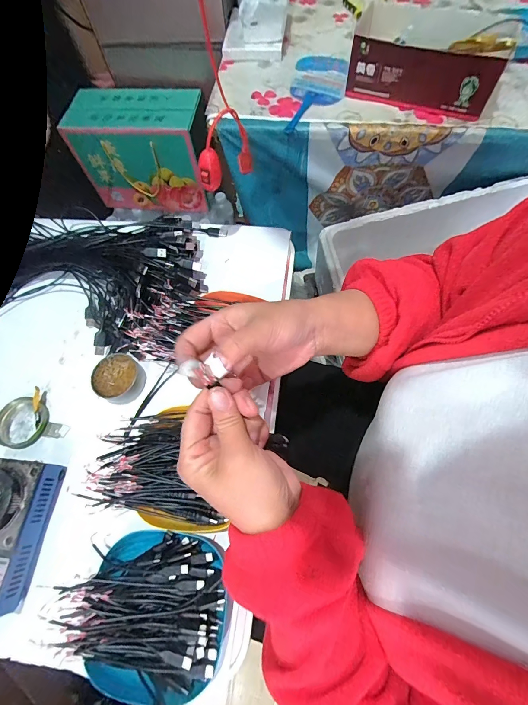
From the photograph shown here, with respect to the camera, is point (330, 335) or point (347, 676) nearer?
point (347, 676)

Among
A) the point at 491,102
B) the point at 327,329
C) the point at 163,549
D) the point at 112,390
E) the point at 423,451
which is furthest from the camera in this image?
the point at 491,102

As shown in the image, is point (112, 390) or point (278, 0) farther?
point (278, 0)

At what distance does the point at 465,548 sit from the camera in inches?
7.36

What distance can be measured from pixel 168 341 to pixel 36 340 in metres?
0.237

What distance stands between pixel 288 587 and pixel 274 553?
20 mm

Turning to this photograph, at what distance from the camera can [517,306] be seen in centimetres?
20.1

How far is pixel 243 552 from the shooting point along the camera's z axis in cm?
22.0

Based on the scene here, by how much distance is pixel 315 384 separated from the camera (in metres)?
0.457

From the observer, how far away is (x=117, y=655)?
302mm

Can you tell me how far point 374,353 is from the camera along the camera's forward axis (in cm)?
32.3

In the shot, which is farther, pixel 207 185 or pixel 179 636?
pixel 207 185

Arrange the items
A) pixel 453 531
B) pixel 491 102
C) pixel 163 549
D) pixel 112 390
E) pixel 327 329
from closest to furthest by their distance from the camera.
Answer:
1. pixel 453 531
2. pixel 327 329
3. pixel 163 549
4. pixel 112 390
5. pixel 491 102

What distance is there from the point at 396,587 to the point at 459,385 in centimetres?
14.4

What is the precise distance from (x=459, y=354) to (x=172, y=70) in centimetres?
90.8

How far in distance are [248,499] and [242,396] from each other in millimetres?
72

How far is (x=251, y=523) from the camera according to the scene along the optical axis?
0.217 meters

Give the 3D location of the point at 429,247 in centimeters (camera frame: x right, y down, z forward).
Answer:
(41.4, -26.3, 79.6)

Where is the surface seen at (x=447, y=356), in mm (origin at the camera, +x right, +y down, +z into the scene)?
(149, 3, 258)

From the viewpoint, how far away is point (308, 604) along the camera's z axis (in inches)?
7.83

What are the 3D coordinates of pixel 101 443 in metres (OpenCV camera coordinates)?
(-0.210, 0.117, 0.412)

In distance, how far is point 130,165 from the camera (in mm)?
814

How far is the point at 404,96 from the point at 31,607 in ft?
3.018
